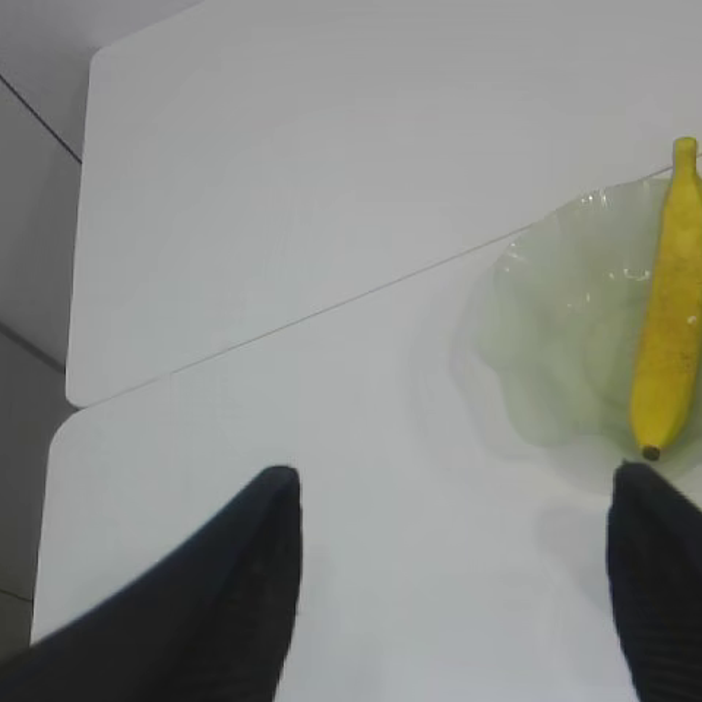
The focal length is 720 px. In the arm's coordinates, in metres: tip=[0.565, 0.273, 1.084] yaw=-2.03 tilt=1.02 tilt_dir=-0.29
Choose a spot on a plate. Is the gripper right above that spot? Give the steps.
Plate: at (556, 337)
Where the gripper would land: below the picture
Gap right in the picture ≈ -0.002 m
Gap up in the picture ≈ 0.246 m
Picture right, in the arm's axes = (cos(yaw), sin(yaw)) = (cos(-2.03), sin(-2.03)) = (-0.443, -0.896)
Picture up, in the arm's axes = (-sin(yaw), cos(yaw)) = (0.896, -0.443)
Move = gap right · picture right + gap up · picture up = -0.002 · (-0.443, -0.896) + 0.246 · (0.896, -0.443) = (0.221, -0.107) m
Goal = tip + move = (0.565, 0.273) + (0.221, -0.107) = (0.786, 0.166) m
Length of the move = √(0.221² + (-0.107)²) = 0.246 m
Lined up (within 0.02 m)? 0.246 ≥ 0.02, so no
